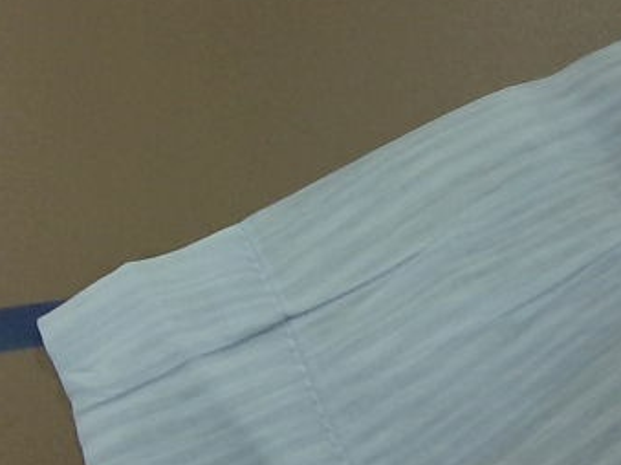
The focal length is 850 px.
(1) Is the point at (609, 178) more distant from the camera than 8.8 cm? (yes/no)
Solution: Yes
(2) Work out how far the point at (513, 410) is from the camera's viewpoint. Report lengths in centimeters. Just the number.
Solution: 17.9
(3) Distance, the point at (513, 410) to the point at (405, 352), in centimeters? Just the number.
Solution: 2.5
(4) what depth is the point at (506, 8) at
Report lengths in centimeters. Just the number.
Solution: 22.7
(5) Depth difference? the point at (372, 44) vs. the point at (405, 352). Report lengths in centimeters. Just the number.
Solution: 3.6
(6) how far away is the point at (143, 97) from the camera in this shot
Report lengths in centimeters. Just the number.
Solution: 21.1
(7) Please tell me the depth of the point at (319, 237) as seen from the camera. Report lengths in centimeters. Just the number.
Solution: 19.5
